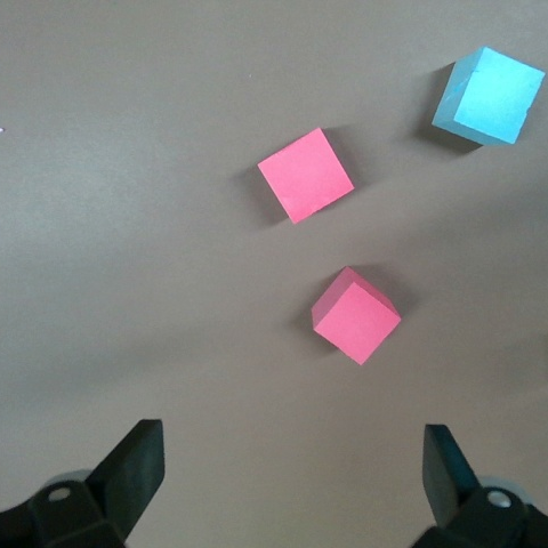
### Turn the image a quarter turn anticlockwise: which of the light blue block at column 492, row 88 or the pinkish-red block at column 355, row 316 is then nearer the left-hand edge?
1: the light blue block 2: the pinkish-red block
1: the light blue block

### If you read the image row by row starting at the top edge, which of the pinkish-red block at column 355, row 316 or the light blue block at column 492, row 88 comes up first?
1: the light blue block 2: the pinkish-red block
1: the light blue block

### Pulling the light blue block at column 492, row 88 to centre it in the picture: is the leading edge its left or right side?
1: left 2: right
1: left

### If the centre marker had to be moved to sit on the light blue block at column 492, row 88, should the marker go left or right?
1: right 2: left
1: right

